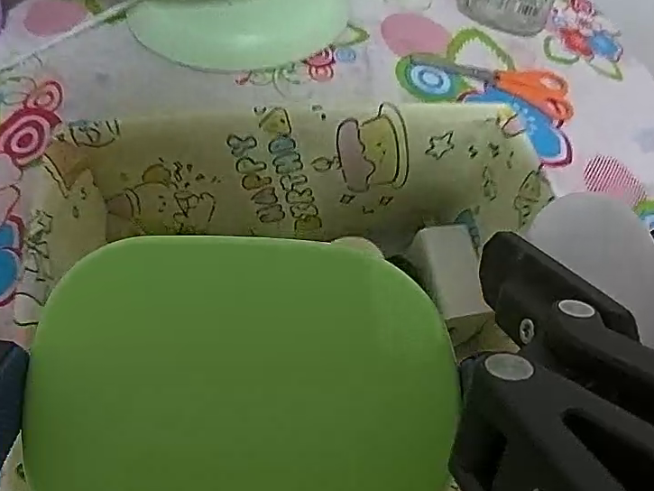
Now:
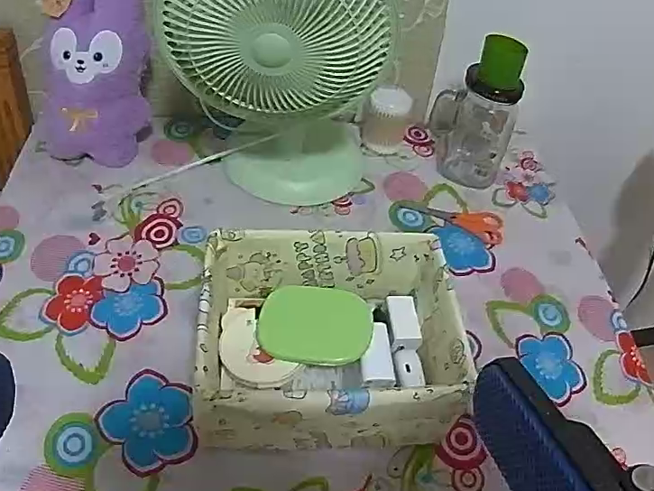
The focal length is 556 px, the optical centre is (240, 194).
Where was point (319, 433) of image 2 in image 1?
out of view
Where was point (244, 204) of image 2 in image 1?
[158, 77]
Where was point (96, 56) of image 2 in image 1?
out of view
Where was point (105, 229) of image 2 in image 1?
out of view
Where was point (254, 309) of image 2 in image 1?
hidden
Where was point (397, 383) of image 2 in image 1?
hidden
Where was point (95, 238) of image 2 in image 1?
out of view
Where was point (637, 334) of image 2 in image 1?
out of view
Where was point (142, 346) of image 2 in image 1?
out of view
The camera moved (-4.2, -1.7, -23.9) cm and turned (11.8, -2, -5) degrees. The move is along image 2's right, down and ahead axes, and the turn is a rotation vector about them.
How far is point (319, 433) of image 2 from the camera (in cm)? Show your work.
Match in image 1: out of view, so can't triangulate
Depth by eye ≈ 37.4 cm
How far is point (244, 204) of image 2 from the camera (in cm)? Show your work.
Match in image 1: (158, 77)
Lens distortion: small
Corrected for the turn = (158, 77) rotated by (-11.8, 2, 5) degrees = (185, 188)
Parallax in x = 185 − 244 = -59 px
Pixels from centre = 185 − 240 = -55 px
Depth = (focal length × move right − pixels from centre × move ahead) ÷ parallax = (556 × (-4.2) − (-55) × (-23.9)) ÷ (-59) = (-2335.2 − 1314.5) ÷ (-59) = -3649.7 ÷ (-59) = 61.9 cm
